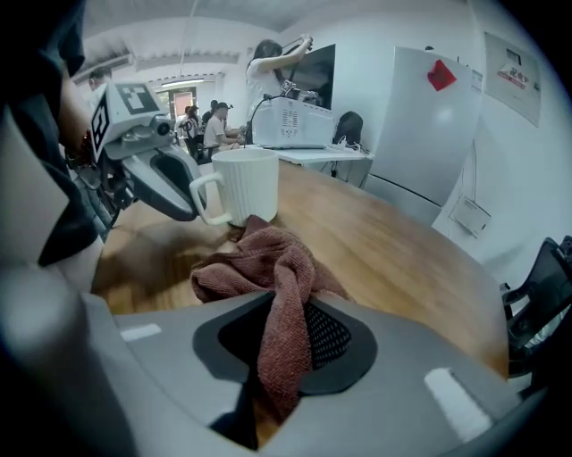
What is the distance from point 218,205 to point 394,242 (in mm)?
327

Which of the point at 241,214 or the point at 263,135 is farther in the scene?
the point at 263,135

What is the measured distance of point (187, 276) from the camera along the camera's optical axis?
12.5 centimetres

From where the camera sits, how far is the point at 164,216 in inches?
8.09

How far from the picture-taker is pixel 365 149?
3.957 feet

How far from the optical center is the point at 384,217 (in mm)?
250

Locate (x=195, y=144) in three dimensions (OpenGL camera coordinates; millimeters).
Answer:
(-2060, 1819, -2382)

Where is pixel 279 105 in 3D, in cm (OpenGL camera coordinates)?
(-4.0, 56.8, -51.2)

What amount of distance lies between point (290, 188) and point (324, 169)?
153.6 centimetres

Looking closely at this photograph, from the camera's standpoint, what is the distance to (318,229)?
206 mm

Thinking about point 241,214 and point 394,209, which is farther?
point 394,209

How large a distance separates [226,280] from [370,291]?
15.0 centimetres

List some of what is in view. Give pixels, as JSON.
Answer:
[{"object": "brown cloth", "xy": [258, 263]}]

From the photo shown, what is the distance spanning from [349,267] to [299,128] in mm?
758

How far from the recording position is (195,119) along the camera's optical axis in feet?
7.140

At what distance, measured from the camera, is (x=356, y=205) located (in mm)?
277

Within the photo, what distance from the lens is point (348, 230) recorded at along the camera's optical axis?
208mm

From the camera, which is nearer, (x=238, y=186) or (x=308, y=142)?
(x=238, y=186)
